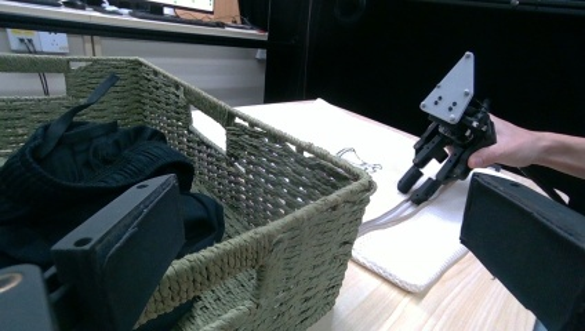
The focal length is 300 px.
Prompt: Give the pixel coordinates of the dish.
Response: I'd need a view that shows the dish, and this one doesn't.

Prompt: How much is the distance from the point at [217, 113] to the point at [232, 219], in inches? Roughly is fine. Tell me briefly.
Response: I get 4 inches.

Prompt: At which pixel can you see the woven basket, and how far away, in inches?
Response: [290, 181], 9 inches

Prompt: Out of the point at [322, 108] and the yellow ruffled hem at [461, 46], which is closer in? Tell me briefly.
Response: No yellow ruffled hem in view, so I can't say.

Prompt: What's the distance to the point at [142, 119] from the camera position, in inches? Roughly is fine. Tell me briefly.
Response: 17 inches, roughly.

